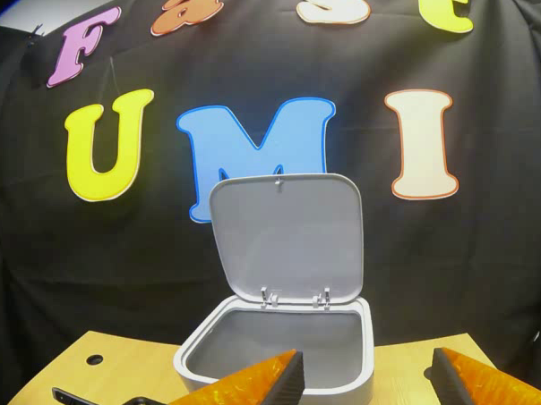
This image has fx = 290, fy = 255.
- the point at (350,85) farther than the point at (241,221) by: 20.3 centimeters
- range to the bin at pixel (323,349): 37.2 centimeters
- farther of the point at (392,63) and the point at (144,198): the point at (144,198)
